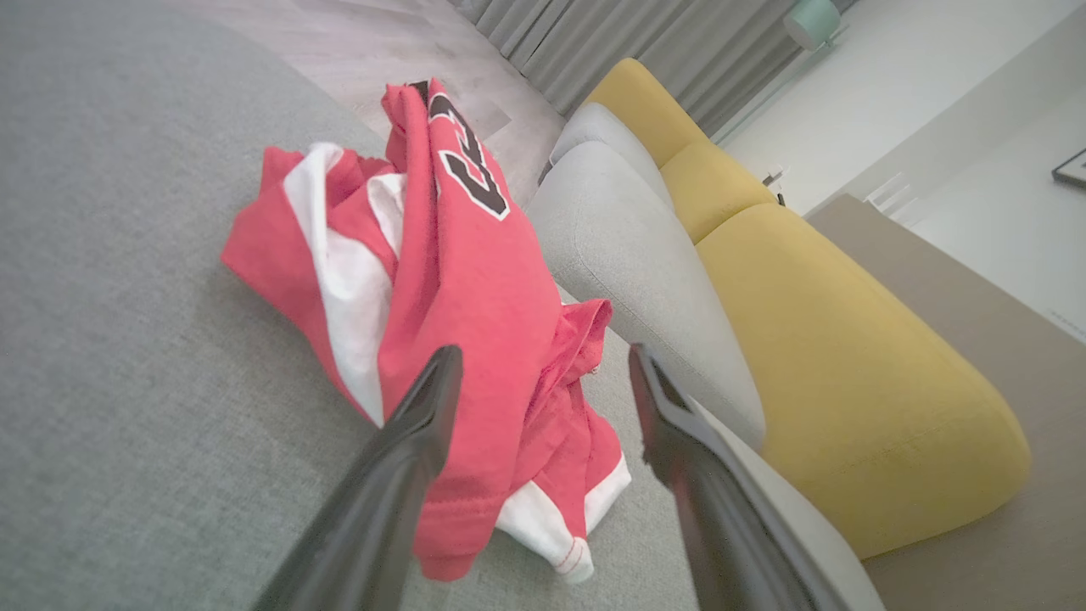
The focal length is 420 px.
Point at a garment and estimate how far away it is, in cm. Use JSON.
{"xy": [383, 247], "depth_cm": 16.3}
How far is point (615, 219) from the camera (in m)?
0.824
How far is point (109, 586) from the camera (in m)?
0.101
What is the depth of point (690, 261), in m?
1.083
